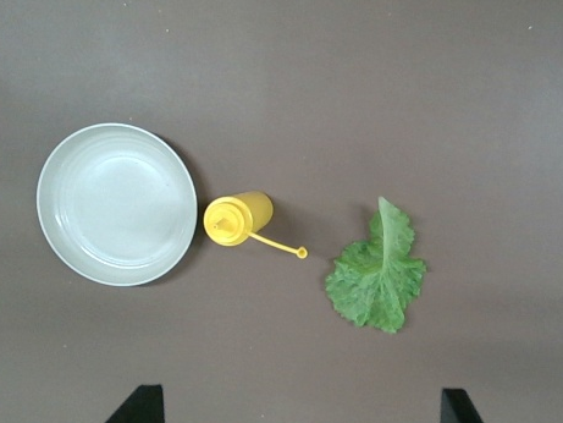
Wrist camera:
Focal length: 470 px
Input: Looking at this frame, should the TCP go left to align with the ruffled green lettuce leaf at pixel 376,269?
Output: no
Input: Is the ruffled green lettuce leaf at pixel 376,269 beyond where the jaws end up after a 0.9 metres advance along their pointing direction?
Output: no
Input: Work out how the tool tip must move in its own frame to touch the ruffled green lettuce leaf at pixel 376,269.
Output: right: 0.062 metres, down: 0.040 metres, forward: 0.412 metres
